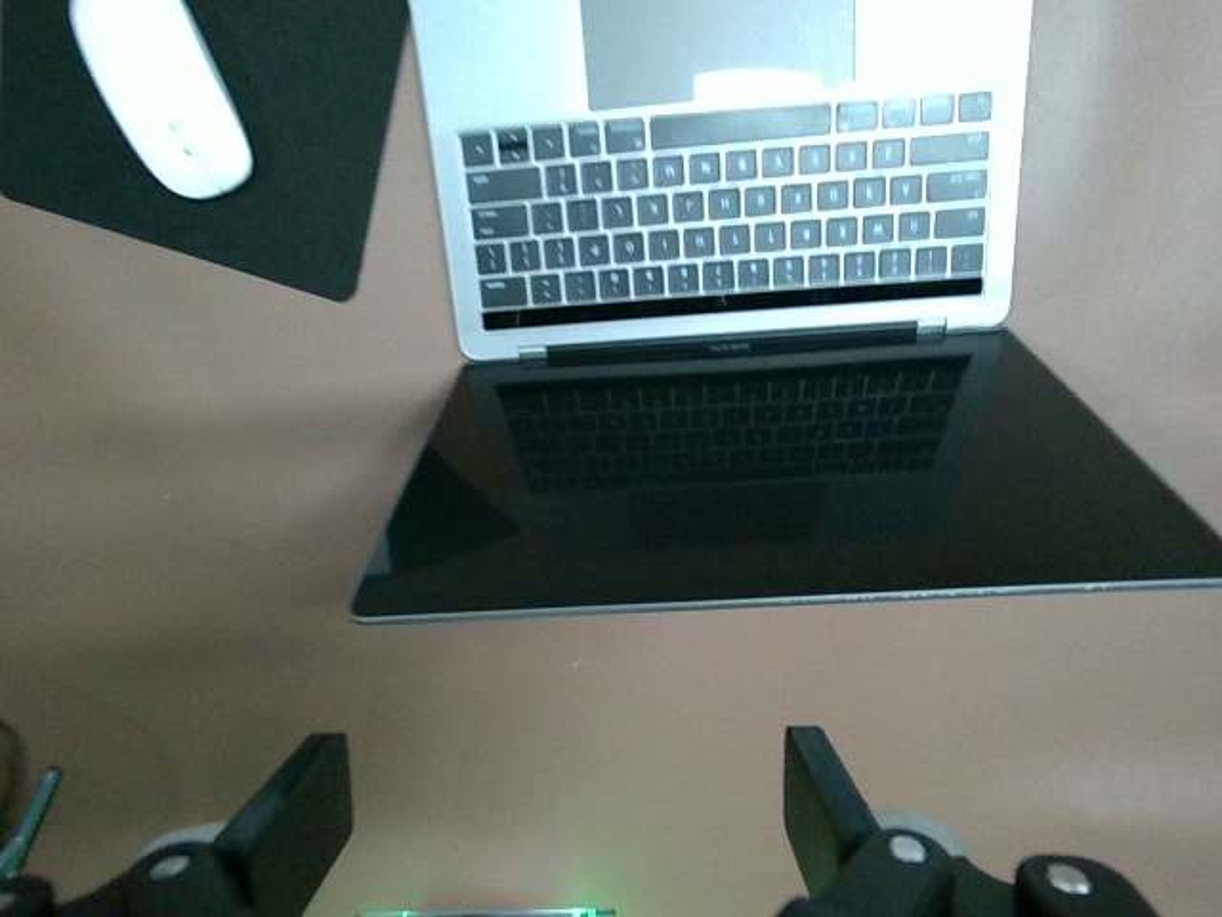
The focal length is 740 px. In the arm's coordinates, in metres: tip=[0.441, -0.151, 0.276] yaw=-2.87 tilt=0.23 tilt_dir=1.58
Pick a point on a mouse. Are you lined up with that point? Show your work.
Mouse: pixel (146, 52)
Going straight down, the gripper lands at: (606, 546)
Error right in the picture ≈ -0.239 m
Error up in the picture ≈ 0.197 m
Picture right, in the arm's axes = (cos(yaw), sin(yaw)) = (cos(-2.87), sin(-2.87)) = (-0.963, -0.268)
Picture up, in the arm's axes = (-sin(yaw), cos(yaw)) = (0.268, -0.963)
Move = error right × picture right + error up × picture up = -0.239 × (-0.963, -0.268) + 0.197 × (0.268, -0.963) = (0.283, -0.126) m
Goal = tip + move = (0.441, -0.151) + (0.283, -0.126) = (0.724, -0.277) m
Length of the move = √(0.283² + (-0.126)²) = 0.310 m
Lined up (within 0.02 m)? 0.310 ≥ 0.02, so no
